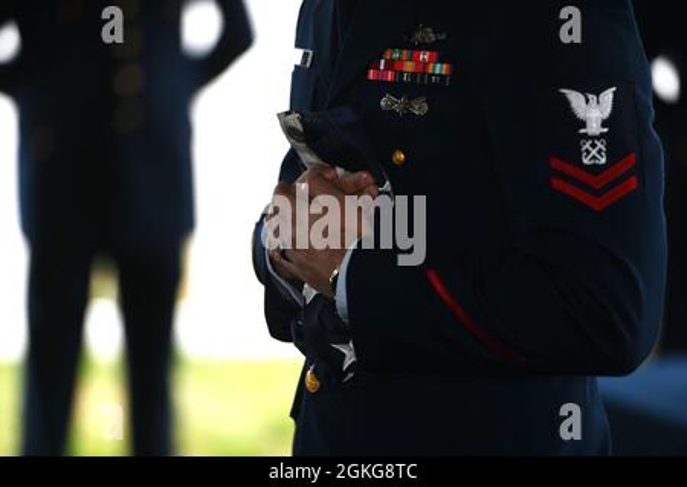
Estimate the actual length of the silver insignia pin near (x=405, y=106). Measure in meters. about 0.06 m
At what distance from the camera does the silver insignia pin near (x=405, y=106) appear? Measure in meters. about 1.59 m
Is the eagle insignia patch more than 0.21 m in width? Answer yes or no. no
